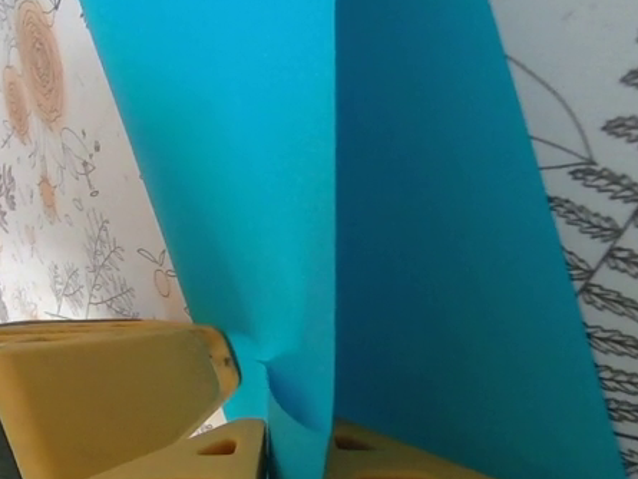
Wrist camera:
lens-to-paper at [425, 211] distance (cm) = 7
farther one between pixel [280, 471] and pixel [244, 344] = pixel [244, 344]
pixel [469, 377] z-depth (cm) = 8
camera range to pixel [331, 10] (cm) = 8
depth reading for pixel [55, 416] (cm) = 9
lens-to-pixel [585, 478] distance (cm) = 7
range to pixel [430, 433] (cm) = 8
